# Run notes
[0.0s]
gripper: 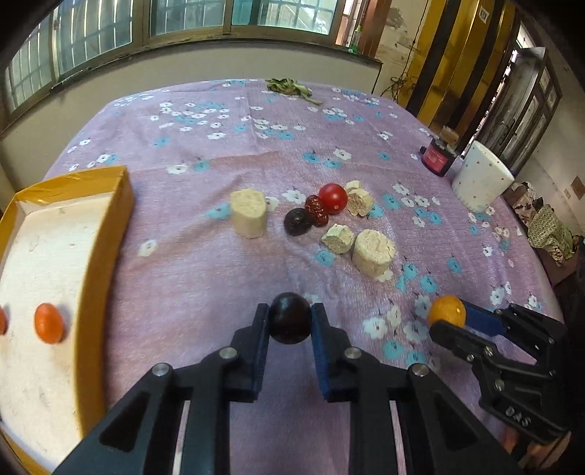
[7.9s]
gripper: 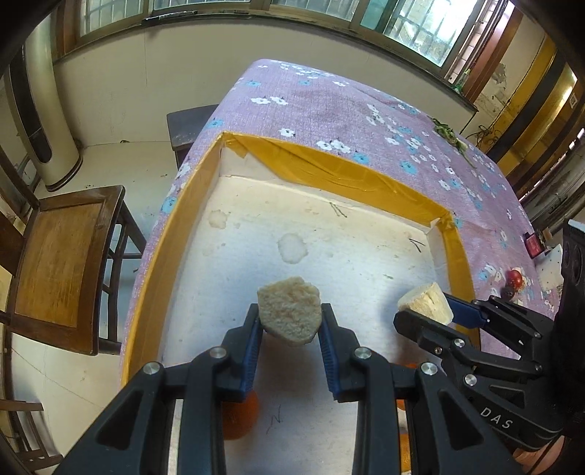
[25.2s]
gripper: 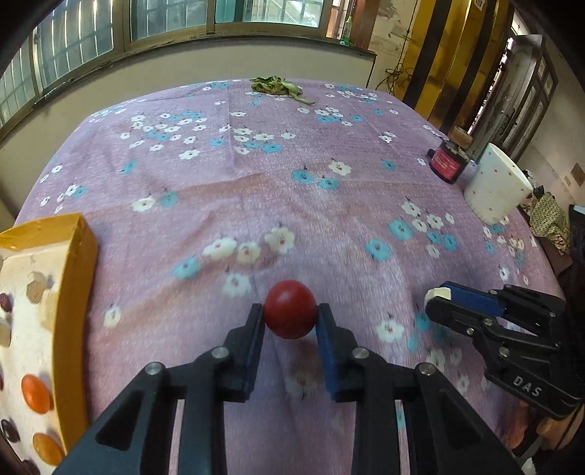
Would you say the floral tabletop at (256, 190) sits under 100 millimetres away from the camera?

no

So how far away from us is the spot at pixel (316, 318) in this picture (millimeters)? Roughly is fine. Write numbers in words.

one hundred twelve millimetres

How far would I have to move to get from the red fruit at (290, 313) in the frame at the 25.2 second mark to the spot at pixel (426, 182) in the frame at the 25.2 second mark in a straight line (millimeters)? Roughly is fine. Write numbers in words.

two hundred eighty-eight millimetres

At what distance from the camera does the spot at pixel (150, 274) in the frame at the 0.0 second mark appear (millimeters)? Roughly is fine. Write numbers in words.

one hundred fifty-nine millimetres

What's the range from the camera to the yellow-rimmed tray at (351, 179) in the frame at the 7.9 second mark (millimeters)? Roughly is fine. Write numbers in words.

one hundred seventy-six millimetres

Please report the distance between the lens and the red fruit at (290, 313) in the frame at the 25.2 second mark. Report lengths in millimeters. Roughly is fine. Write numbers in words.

one hundred six millimetres

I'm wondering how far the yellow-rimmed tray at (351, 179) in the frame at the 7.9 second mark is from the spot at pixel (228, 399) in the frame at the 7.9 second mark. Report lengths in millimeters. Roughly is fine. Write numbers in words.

one hundred seventy-four millimetres

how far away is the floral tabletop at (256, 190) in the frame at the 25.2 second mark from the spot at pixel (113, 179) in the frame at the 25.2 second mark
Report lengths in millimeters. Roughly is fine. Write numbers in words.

one hundred ninety millimetres

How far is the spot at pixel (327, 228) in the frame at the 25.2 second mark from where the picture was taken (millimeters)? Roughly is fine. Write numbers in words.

one hundred ninety-three millimetres

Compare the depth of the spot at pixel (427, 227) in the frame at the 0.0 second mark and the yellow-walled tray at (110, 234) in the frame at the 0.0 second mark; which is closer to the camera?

the yellow-walled tray at (110, 234) in the frame at the 0.0 second mark

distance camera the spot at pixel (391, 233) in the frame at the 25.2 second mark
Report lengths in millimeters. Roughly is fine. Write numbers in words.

two hundred three millimetres

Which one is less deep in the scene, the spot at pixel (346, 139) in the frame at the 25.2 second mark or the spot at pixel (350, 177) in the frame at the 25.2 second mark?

the spot at pixel (350, 177) in the frame at the 25.2 second mark

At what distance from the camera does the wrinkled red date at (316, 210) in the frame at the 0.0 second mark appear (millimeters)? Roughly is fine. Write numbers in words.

two hundred one millimetres

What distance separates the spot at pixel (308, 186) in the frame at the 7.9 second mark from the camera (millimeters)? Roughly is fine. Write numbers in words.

one hundred eighty-four millimetres

